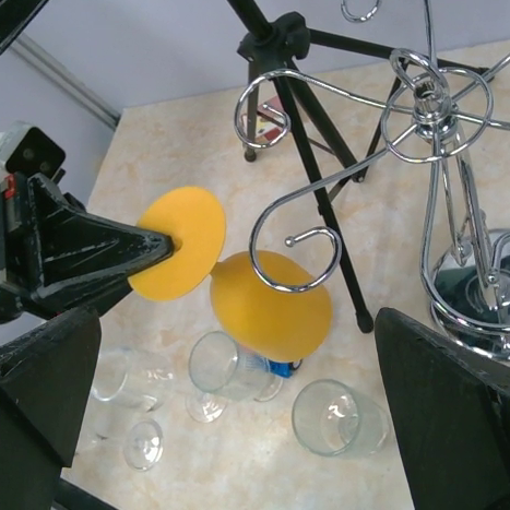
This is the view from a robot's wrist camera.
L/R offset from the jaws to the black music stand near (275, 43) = right 3.1 cm
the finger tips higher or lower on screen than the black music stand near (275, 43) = lower
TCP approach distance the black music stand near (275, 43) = 33.3 cm
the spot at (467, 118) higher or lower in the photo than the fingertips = higher
